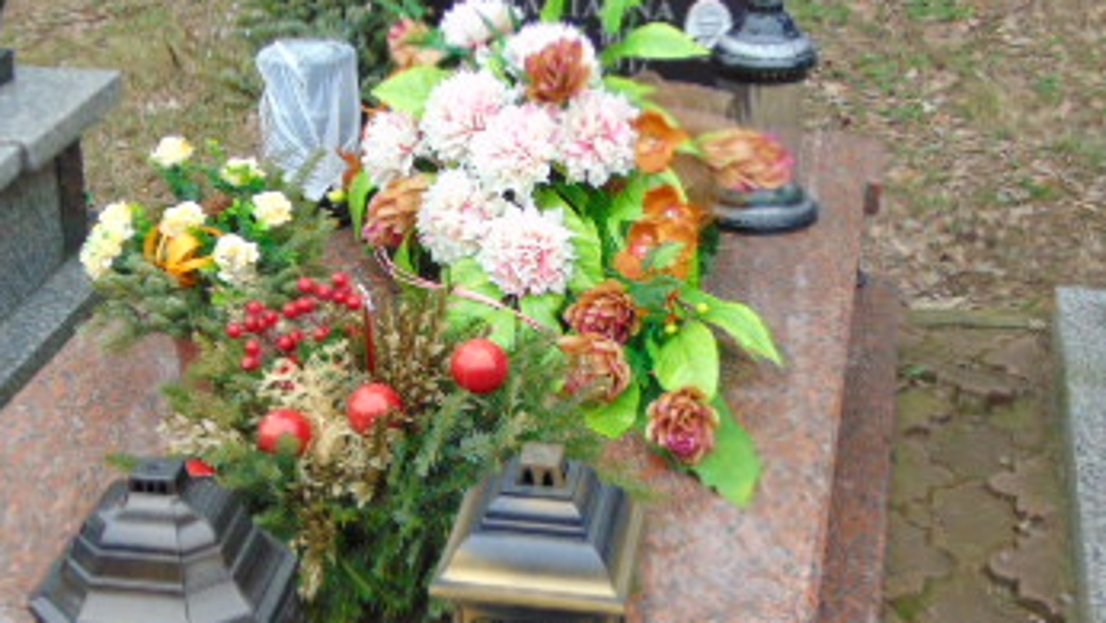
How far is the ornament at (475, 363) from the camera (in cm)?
183.8
